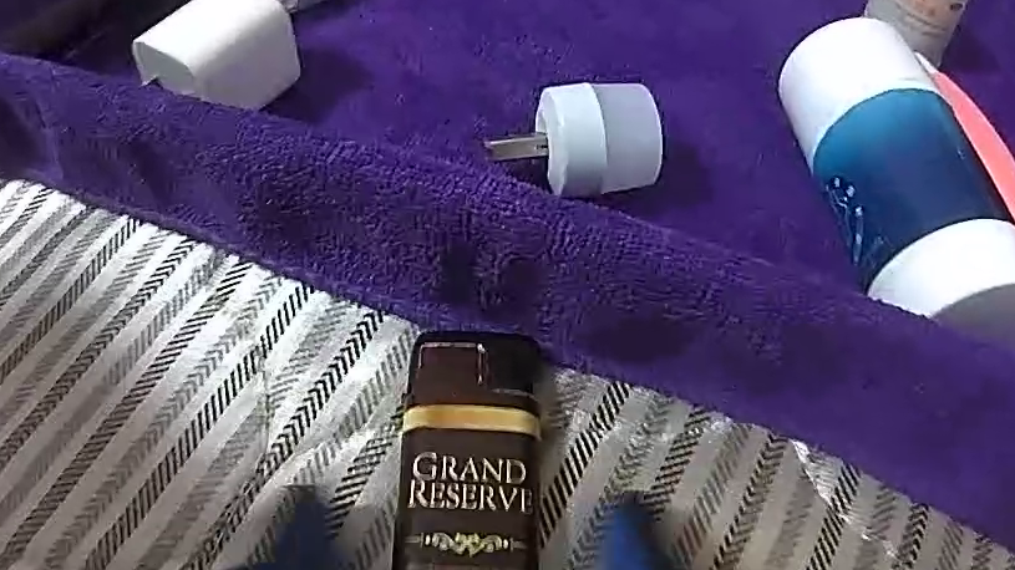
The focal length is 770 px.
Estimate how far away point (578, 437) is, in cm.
13.4
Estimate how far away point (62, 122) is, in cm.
14.1
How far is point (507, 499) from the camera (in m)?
0.118
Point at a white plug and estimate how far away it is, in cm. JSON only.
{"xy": [604, 141], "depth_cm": 14.5}
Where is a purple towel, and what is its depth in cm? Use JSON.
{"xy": [703, 265], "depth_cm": 11.0}
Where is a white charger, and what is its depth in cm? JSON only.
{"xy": [218, 45], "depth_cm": 15.5}
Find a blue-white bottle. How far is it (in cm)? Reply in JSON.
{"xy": [903, 163], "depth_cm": 12.5}
